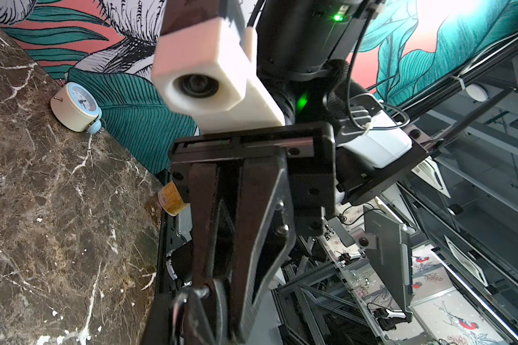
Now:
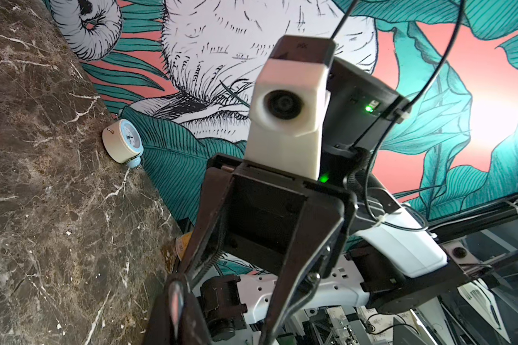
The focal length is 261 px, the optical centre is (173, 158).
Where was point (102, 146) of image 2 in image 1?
[54, 119]
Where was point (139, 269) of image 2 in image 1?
[126, 232]
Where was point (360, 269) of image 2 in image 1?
[336, 173]
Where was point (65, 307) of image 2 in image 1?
[56, 293]
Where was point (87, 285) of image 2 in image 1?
[74, 264]
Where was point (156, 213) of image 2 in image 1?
[131, 173]
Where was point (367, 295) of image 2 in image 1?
[342, 194]
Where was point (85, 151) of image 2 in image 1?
[35, 128]
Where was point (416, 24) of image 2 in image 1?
out of view
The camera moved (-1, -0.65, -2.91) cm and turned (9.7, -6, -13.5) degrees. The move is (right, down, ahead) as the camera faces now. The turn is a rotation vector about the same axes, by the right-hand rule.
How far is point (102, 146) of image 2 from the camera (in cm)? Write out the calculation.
In image 1: (54, 119)
Lens distortion: small
Without the rotation = (54, 119) rotated by (-9.7, 6, 13.5) degrees = (94, 142)
Disparity in x = 94 - 102 = -8 px, too small to triangulate
Depth by eye: about 57.0 cm
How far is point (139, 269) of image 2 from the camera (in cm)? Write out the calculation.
In image 1: (126, 232)
Lens distortion: small, but non-square pixels can throw off triangulation
Depth by eye: about 49.8 cm
